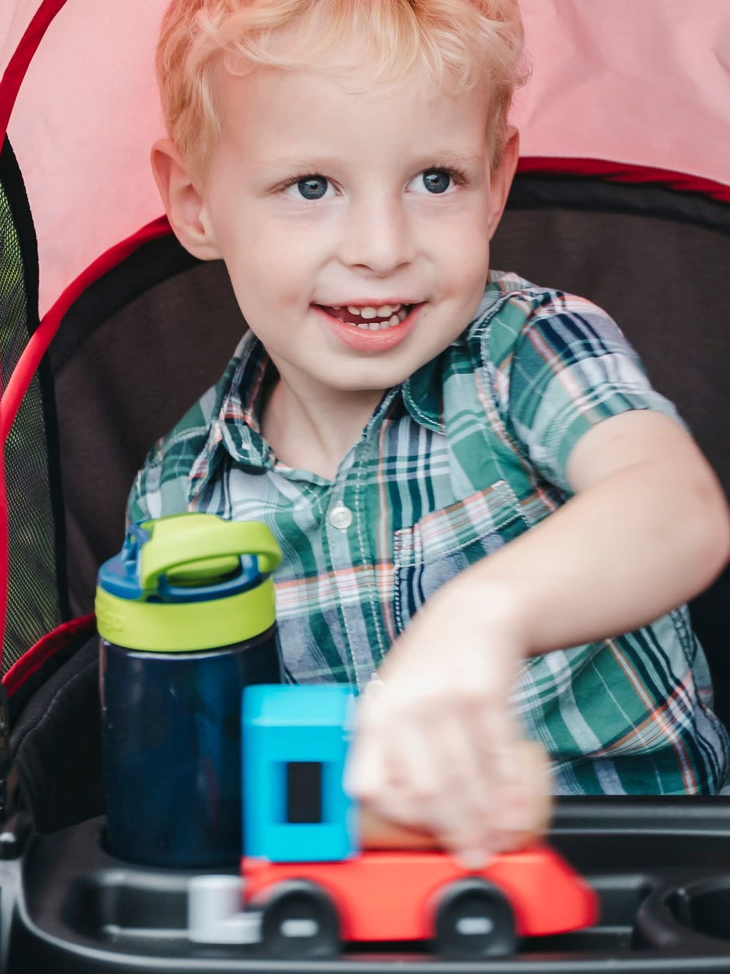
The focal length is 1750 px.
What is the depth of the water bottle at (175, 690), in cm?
142.1
